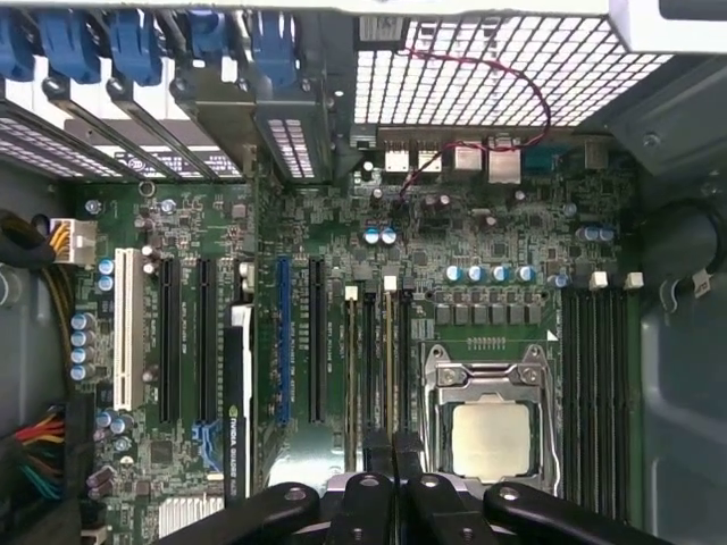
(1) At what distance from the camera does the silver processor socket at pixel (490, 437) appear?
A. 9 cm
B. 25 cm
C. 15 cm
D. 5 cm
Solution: B. 25 cm
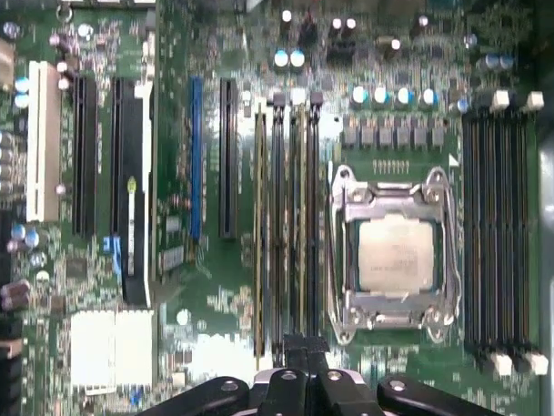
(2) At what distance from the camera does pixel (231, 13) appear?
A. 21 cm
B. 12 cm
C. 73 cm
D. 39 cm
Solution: A. 21 cm
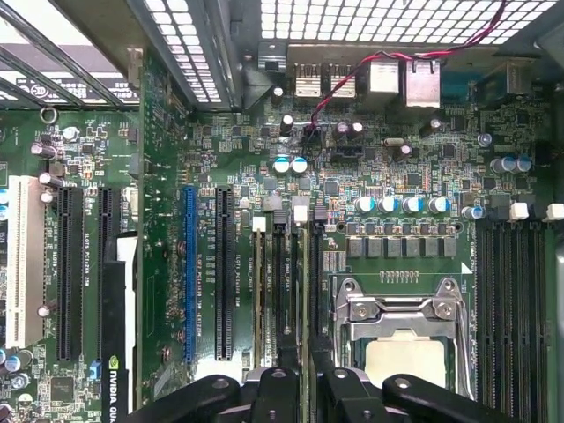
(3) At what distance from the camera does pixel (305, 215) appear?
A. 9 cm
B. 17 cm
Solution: B. 17 cm
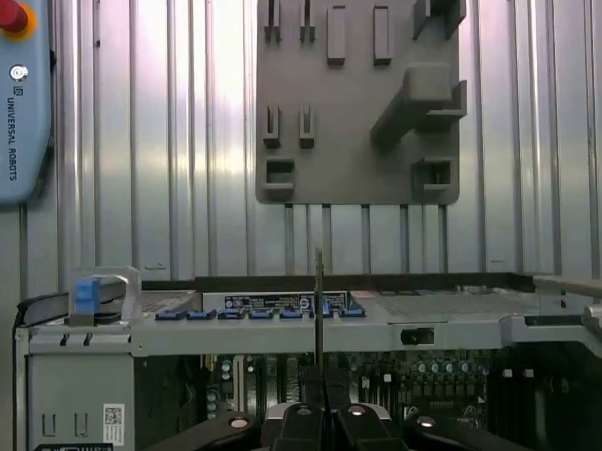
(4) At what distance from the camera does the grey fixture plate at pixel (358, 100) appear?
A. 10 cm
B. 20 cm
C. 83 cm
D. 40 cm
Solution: D. 40 cm
